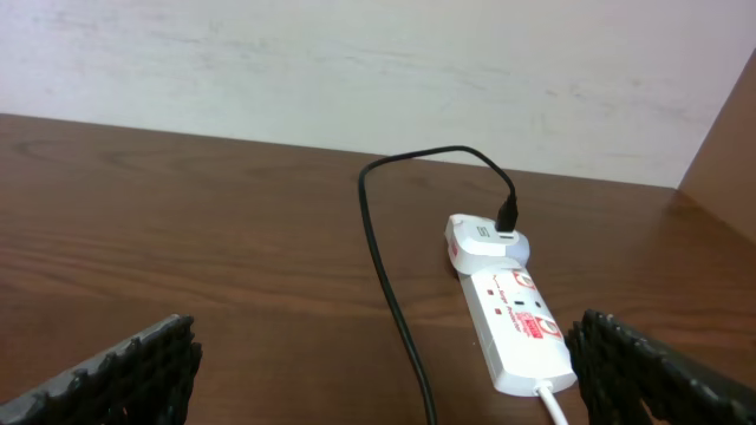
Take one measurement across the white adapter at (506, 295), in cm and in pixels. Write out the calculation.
Real size ≈ 16.8 cm
Edges: (479, 217), (540, 395)
Apparent size = √((540 - 479)² + (395 - 217)²) = 188 px
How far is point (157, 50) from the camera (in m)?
0.535
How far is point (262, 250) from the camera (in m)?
0.380
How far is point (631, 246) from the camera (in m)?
0.459
